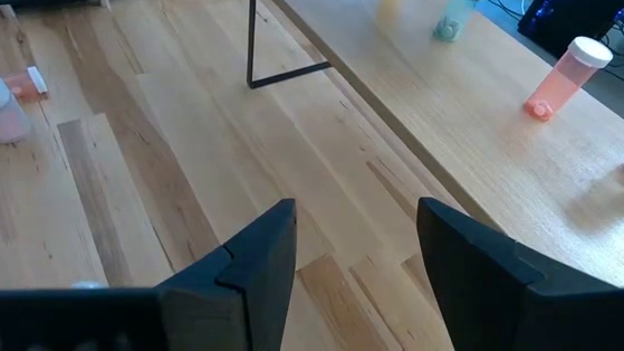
the pink bottle seen at (585, 58) grip opening - 0.023 meters.
